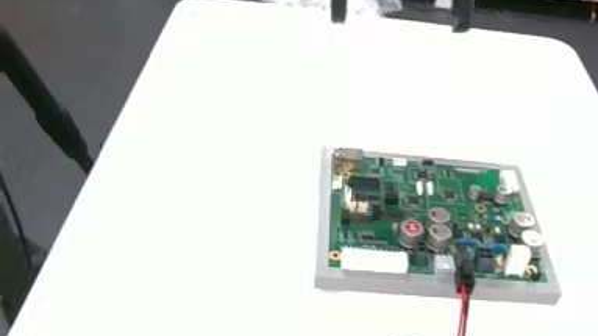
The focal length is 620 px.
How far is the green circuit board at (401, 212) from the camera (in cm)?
54.2
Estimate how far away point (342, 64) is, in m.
1.026
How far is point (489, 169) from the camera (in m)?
0.604
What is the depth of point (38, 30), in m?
2.121
